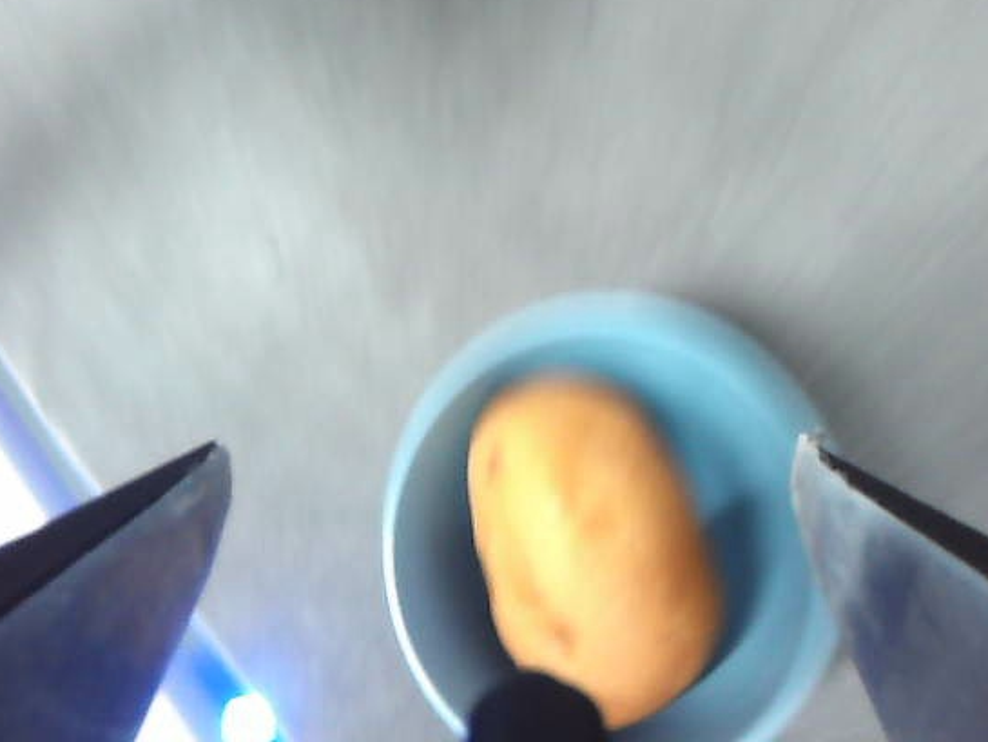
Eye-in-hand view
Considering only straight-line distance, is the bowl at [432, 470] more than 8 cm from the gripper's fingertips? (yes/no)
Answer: yes
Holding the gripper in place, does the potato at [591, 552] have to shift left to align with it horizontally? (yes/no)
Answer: yes
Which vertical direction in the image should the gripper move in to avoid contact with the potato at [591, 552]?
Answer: up
